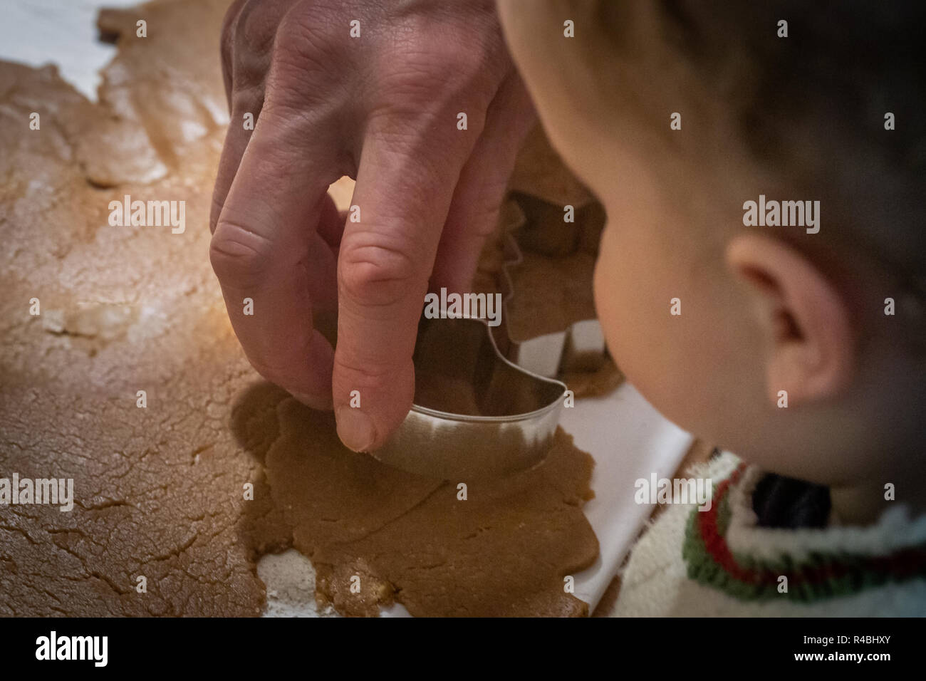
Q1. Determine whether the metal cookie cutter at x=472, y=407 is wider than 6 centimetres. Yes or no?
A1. No

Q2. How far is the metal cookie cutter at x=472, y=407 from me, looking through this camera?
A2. Around 27.7 centimetres.

